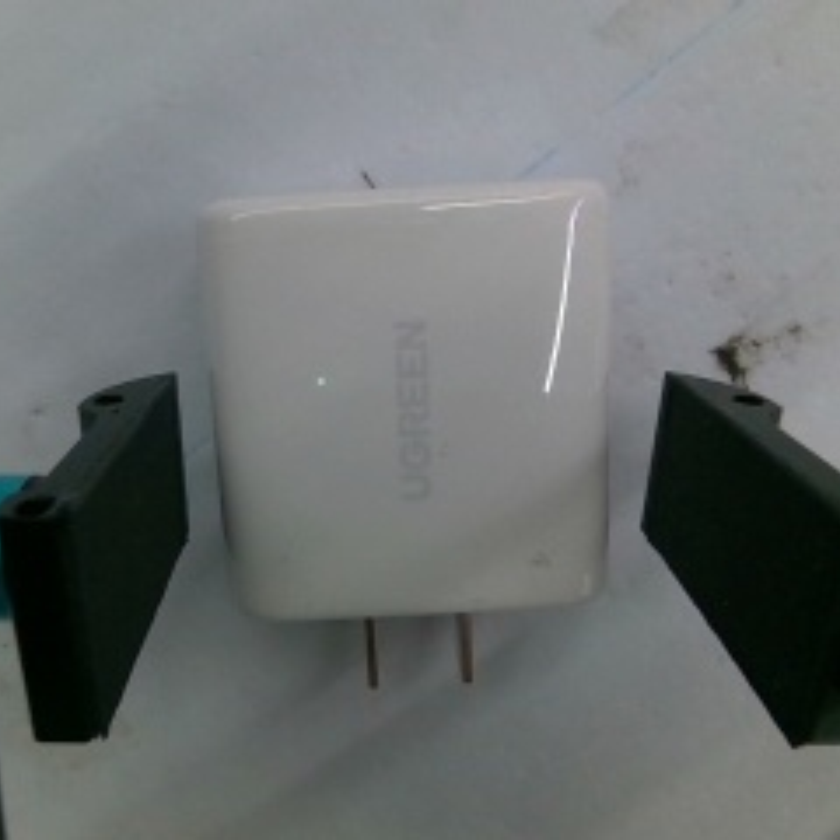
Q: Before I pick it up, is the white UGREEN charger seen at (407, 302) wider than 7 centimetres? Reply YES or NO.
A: NO
